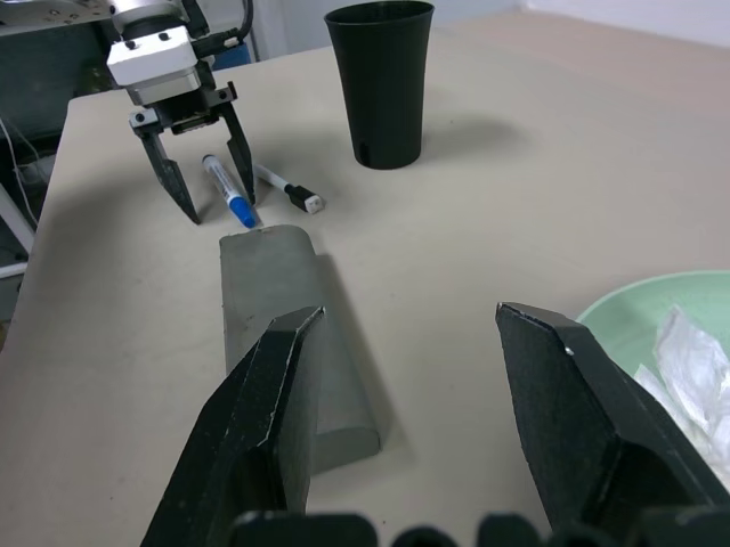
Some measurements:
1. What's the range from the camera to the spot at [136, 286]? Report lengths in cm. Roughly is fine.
It's roughly 29 cm from the lens.
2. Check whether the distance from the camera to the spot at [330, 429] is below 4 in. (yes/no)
no
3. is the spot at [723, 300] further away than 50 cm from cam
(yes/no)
no
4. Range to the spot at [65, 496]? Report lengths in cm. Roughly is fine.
It's about 19 cm away.
